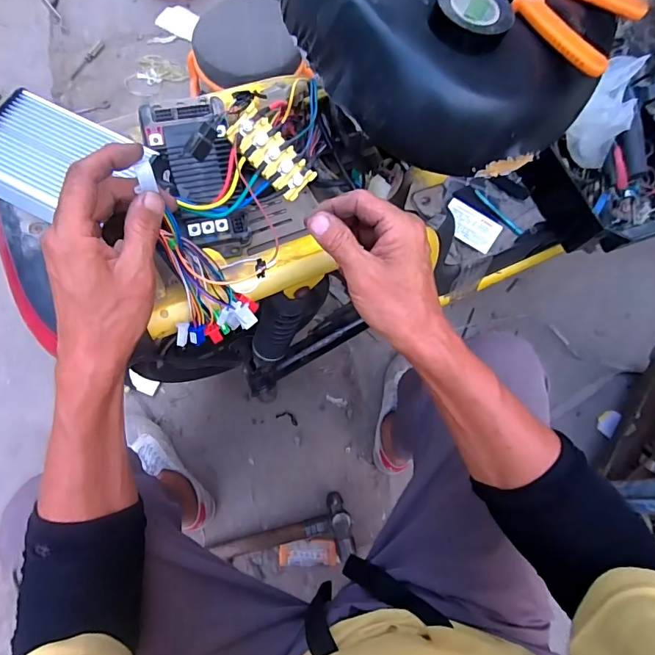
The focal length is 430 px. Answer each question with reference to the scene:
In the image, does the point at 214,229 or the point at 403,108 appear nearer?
the point at 403,108

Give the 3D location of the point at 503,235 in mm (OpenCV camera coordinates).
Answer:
(274, -145, 719)

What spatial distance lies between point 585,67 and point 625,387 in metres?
0.87

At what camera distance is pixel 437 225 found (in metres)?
0.52

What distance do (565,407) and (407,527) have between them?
2.090 ft

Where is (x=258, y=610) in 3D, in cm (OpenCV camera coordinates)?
(-7.9, 31.4, 47.4)

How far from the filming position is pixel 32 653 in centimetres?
29.2

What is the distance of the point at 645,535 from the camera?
1.132 feet

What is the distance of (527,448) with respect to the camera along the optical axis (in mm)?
342

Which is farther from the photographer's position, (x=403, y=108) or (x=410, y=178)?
(x=410, y=178)

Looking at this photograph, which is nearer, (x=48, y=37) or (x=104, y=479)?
(x=104, y=479)

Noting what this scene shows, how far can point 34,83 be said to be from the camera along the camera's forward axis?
1.15m

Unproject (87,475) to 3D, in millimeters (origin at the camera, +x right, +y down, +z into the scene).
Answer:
(-176, 109, 301)

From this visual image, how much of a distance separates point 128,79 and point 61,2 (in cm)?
36.8

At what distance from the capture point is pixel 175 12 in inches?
49.79

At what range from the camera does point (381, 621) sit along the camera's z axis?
465 mm

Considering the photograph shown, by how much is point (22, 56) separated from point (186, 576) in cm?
146.4

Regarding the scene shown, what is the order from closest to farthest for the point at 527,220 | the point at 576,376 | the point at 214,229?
the point at 214,229 < the point at 527,220 < the point at 576,376

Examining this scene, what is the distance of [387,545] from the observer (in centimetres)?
56.1

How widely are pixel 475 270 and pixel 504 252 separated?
5.4cm

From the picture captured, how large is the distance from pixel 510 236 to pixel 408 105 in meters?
0.43

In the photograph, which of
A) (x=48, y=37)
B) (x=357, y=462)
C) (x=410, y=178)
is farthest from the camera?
(x=48, y=37)

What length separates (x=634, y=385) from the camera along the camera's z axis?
3.263ft
